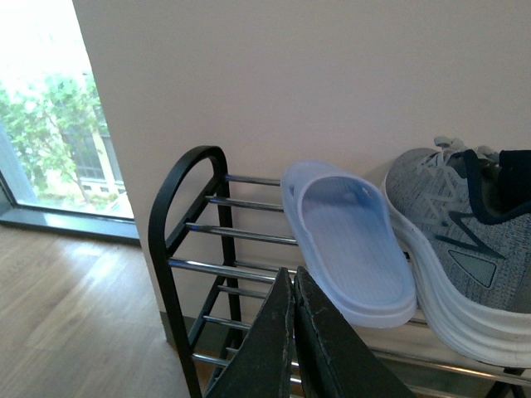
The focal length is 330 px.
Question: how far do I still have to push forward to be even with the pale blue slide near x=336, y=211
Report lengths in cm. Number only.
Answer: 24.0

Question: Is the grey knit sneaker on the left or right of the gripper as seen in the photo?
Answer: right

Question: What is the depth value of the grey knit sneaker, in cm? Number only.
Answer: 23.3

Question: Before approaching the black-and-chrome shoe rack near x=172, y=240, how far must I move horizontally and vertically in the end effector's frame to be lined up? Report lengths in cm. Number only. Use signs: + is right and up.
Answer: (-11.0, -14.3)

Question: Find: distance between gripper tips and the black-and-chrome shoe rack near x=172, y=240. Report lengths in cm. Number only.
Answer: 27.9

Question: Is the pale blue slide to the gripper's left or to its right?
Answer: right

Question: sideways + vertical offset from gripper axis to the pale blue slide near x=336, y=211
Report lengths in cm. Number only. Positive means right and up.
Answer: (7.0, -12.4)

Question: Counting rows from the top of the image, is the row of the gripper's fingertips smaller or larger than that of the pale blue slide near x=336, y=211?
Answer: larger

